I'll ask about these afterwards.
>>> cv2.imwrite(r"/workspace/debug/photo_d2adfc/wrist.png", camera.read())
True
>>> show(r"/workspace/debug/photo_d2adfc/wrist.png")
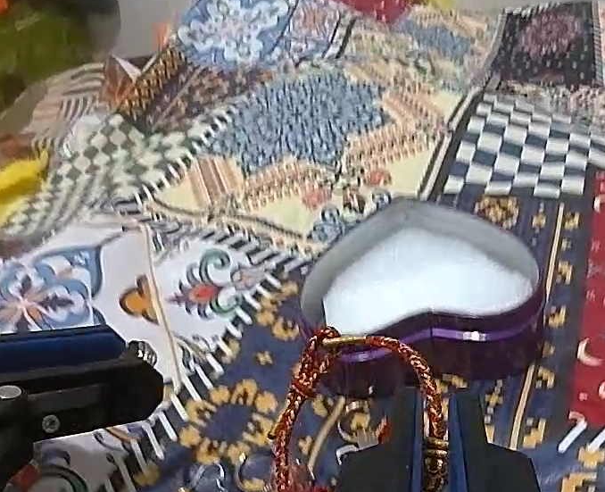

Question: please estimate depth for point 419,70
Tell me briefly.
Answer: Depth: 21 inches.

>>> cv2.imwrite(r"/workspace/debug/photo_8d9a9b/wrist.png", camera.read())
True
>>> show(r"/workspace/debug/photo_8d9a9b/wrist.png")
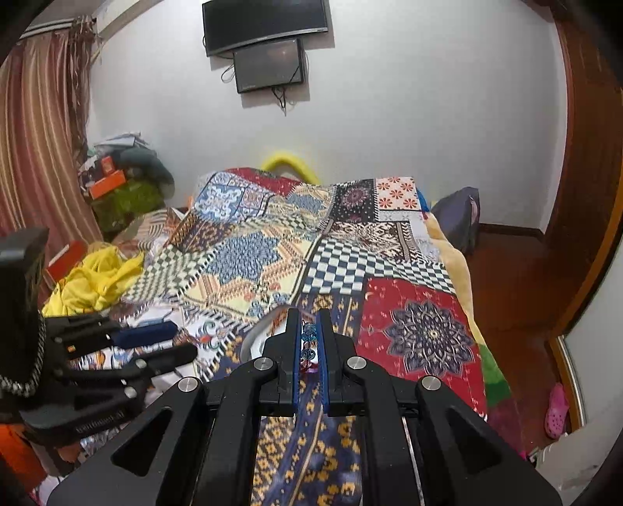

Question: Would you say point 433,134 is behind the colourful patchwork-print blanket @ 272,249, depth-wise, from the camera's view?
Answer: yes

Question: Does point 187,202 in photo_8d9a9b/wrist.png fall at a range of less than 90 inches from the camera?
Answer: yes

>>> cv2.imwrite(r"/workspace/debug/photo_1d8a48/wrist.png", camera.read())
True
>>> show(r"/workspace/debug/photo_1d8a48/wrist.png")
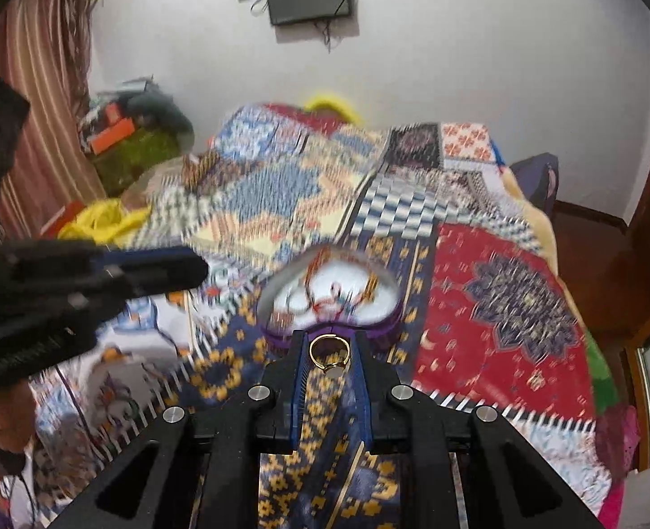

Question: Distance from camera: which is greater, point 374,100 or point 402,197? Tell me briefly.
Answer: Looks like point 374,100.

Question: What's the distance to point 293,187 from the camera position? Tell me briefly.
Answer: Estimated at 13 inches.

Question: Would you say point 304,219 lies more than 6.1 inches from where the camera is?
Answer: yes

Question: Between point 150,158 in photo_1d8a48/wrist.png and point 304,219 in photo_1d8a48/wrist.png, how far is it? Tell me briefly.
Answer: About 62 inches, straight-line.

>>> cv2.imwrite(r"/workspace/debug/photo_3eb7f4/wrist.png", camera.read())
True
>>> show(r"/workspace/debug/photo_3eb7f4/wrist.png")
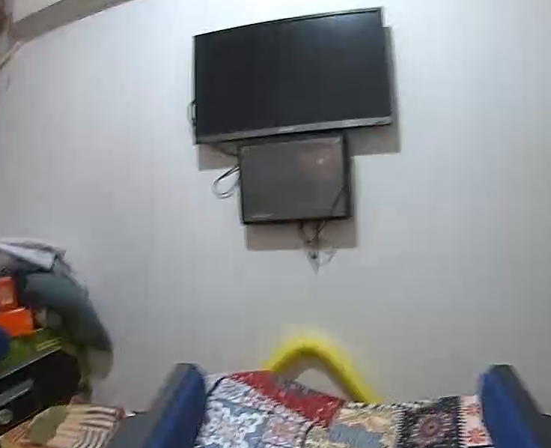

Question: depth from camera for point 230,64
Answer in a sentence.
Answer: I'd estimate 65 inches.

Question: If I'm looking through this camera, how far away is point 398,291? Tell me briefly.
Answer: About 62 inches from the camera.

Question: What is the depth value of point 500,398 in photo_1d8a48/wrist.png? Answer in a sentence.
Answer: The camera is 5 inches from point 500,398 in photo_1d8a48/wrist.png.

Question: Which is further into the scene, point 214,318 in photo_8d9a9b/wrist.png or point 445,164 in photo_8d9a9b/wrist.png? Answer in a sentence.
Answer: It's point 445,164 in photo_8d9a9b/wrist.png.

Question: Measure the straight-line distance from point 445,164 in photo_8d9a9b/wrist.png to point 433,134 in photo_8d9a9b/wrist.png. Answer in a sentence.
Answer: It's about 8 inches.

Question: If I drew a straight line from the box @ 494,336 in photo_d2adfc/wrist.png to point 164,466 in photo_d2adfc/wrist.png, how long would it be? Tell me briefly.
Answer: approx 5 inches

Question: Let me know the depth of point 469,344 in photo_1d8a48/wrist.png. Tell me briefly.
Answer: 7 inches, roughly.

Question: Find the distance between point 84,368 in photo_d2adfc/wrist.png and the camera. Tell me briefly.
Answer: Around 5 inches.

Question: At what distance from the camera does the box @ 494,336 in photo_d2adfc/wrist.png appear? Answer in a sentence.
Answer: It's roughly 8 inches from the lens.

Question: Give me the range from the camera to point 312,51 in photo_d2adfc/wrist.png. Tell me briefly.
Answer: Somewhere near 24 inches.

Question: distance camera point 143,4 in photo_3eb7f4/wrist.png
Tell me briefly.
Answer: Approximately 73 inches.

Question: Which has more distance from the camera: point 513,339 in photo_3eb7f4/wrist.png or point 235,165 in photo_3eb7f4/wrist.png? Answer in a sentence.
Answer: Point 235,165 in photo_3eb7f4/wrist.png sits farther back.

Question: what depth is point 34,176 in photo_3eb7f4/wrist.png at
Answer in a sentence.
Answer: It's roughly 80 inches from the lens.

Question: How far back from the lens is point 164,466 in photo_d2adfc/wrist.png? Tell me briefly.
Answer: Looks like 8 inches.

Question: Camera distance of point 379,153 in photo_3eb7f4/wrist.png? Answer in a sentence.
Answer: I'd say 62 inches.

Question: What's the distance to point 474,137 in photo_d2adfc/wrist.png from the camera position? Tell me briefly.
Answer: Looks like 14 inches.

